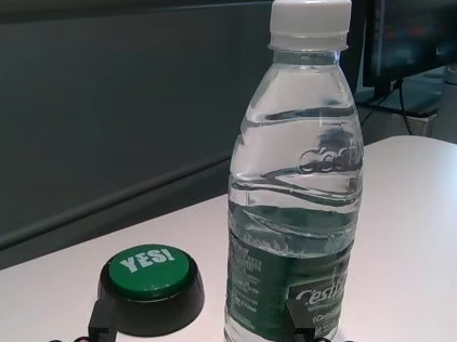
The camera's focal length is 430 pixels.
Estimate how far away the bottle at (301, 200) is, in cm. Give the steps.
Actual size ~ 5.9 cm
Edge pixels: (227, 196), (359, 204)
Size in the image = sqrt((359 - 227)**2 + (204 - 196)**2) = 132 px
Depth = focal length * actual size / size in the image = 430 * 5.9 / 132 = 19.2 cm
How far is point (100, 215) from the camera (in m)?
0.823
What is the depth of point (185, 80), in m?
0.906
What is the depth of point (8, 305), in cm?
35.0
